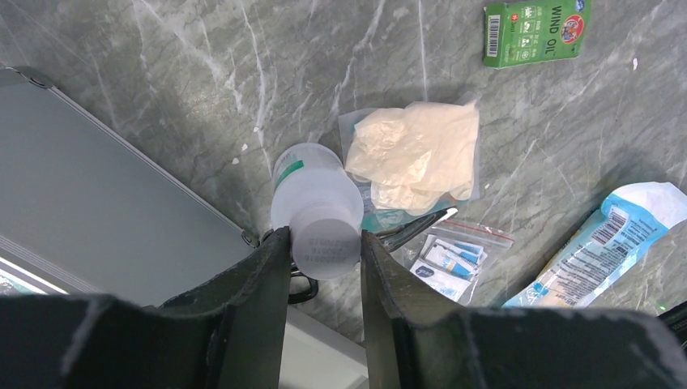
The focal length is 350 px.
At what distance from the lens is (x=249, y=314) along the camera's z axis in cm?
8.0

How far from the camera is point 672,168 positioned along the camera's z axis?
286 mm

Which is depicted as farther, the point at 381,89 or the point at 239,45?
the point at 381,89

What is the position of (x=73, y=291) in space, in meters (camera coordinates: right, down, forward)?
(-0.084, 0.030, 0.108)

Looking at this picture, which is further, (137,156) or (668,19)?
(668,19)

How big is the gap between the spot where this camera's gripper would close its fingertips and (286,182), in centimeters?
3.8

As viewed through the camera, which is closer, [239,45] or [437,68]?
[239,45]

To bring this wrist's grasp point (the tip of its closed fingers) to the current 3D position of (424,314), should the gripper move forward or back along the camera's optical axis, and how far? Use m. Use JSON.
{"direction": "back", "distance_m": 0.085}

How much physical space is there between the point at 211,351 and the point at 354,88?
0.601 ft

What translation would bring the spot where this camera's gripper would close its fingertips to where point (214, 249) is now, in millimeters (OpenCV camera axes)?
(-63, 11, 39)

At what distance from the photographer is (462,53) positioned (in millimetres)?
217

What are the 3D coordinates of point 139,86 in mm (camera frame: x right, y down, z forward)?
(-112, -61, 192)

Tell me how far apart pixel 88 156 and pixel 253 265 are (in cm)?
11.8

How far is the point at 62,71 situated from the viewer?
183 mm

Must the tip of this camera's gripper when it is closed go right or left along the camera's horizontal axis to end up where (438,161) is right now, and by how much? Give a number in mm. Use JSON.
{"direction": "right", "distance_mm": 69}

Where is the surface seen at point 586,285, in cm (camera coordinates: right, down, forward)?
(21.9, 8.0, 31.0)

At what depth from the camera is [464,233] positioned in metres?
0.266

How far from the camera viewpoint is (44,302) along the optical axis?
0.112ft

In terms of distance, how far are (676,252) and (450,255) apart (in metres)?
0.244

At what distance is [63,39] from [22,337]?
0.207 metres

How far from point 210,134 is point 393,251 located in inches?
6.05

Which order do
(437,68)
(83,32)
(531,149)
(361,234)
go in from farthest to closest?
(531,149) > (437,68) > (83,32) > (361,234)

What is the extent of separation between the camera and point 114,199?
0.154 metres

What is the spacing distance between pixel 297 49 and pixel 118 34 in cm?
9.3

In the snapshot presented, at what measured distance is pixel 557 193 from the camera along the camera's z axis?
27.4 cm

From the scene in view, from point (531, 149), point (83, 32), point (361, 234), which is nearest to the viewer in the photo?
point (361, 234)

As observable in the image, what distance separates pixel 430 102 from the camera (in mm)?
212
